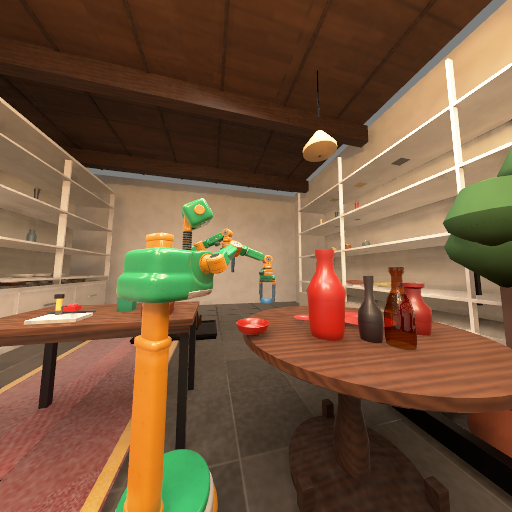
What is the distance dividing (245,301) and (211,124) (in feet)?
16.474

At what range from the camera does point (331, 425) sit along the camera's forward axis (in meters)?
1.255

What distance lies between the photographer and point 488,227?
1012mm

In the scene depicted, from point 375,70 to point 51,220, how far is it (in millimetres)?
6375

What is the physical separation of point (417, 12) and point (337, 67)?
2.734ft

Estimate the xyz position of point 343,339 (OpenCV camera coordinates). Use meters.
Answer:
(0.413, 0.394, 0.848)

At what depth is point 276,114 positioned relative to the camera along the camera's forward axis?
303.4cm

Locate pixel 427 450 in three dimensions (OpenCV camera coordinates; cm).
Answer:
(106.6, 120.9, 111.6)

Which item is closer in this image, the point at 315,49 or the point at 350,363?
the point at 350,363

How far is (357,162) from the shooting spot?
3.926 m

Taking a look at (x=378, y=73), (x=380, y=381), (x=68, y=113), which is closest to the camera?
(x=380, y=381)

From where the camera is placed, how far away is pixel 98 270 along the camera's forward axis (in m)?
5.308

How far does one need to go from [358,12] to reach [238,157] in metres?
2.979

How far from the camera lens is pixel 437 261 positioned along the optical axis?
7.826 feet

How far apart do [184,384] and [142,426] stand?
0.519 meters

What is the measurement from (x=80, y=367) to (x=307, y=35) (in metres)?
4.707

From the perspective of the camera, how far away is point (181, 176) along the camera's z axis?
4.790 meters

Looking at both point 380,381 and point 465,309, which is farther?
point 465,309

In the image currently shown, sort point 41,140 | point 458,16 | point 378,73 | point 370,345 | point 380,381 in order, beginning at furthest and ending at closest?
point 41,140, point 378,73, point 458,16, point 370,345, point 380,381

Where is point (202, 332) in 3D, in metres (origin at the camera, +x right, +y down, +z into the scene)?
(-0.925, 1.322, 3.104)

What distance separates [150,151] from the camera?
429.2 centimetres

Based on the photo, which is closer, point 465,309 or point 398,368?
point 398,368

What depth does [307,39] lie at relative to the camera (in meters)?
2.210
